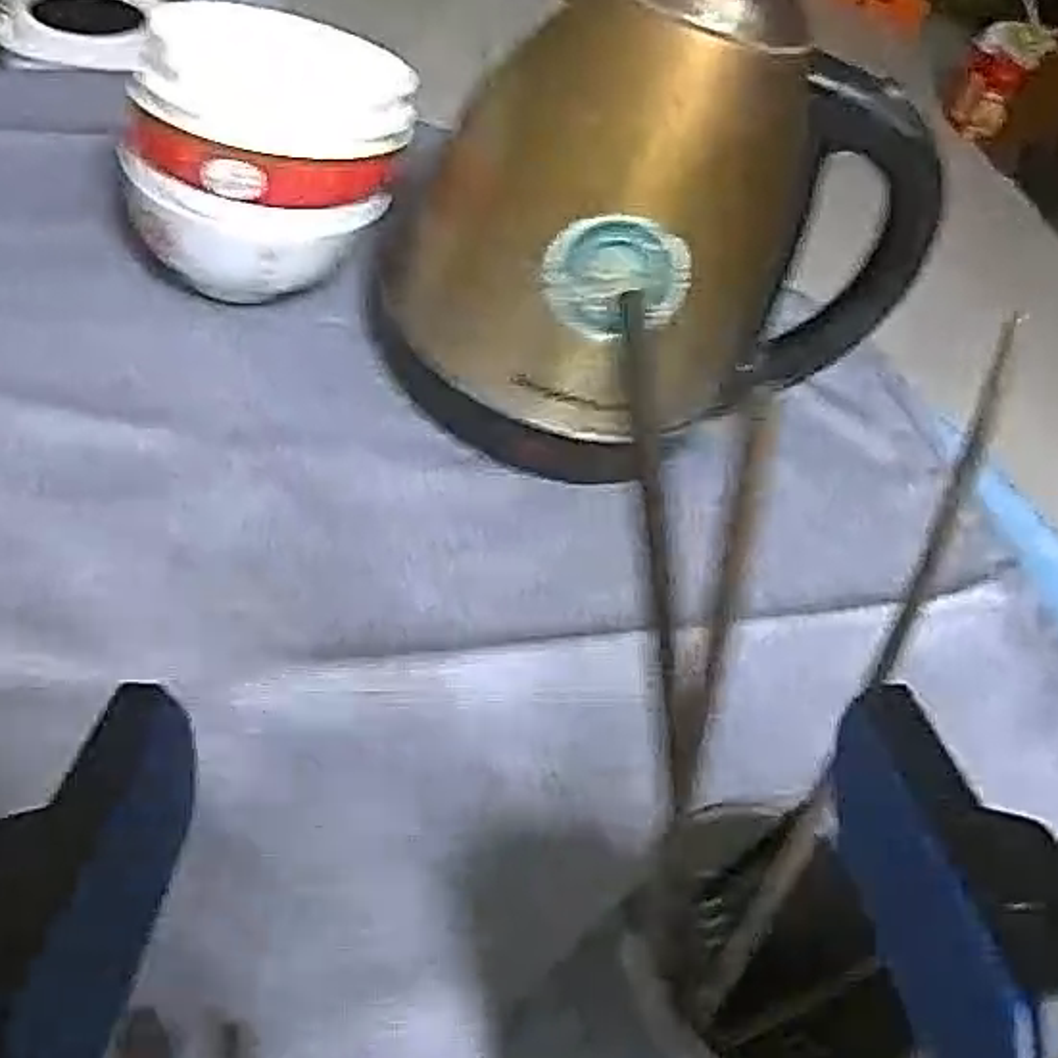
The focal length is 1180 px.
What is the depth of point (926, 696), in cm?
46.3
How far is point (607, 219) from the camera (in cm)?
42.8
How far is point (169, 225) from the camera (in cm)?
46.5
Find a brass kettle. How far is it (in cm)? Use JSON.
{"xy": [651, 143], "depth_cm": 42.0}
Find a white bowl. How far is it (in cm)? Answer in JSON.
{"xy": [235, 248], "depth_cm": 46.7}
